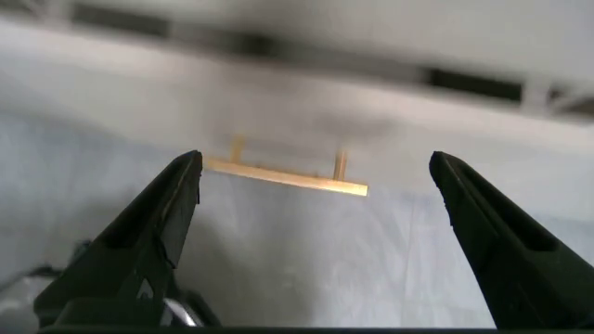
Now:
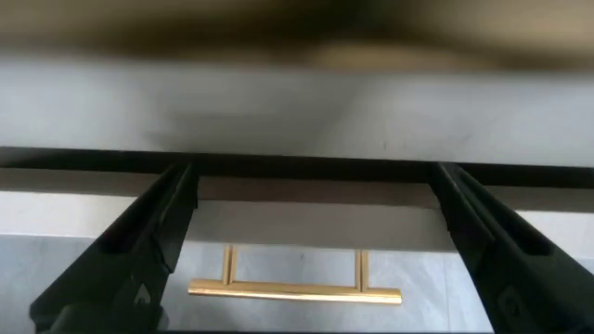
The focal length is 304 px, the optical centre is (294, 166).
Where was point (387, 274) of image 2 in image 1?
[361, 218]
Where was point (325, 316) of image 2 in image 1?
[301, 247]
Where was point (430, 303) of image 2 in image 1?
[393, 248]
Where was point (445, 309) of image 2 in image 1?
[406, 254]
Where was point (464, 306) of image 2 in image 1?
[422, 254]
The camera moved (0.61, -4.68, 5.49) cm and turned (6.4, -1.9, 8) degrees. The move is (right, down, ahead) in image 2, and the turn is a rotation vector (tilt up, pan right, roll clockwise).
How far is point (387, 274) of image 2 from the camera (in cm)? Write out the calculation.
Match in image 1: (361, 218)
Lens distortion: small
Corrected for the turn = (361, 218) rotated by (-6.4, 1.9, -8) degrees = (383, 243)
Shift in y = 243 - 274 = -31 px
Pixels from centre = 243 - 166 = 77 px
Depth = (focal length * move down - pixels from centre * move ahead) / shift = (304 * (-4.68) - 77 * 5.49) / (-31) = (-1422.72 - 422.73) / (-31) = -1845.45 / (-31) = 59.5 cm
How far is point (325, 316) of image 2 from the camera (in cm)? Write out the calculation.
Match in image 1: (301, 247)
Lens distortion: small
Corrected for the turn = (301, 247) rotated by (-6.4, 1.9, -8) degrees = (326, 282)
Shift in y = 282 - 316 = -34 px
Pixels from centre = 282 - 166 = 116 px
Depth = (focal length * move down - pixels from centre * move ahead) / shift = (304 * (-4.68) - 116 * 5.49) / (-34) = (-1422.72 - 636.84) / (-34) = -2059.56 / (-34) = 60.6 cm
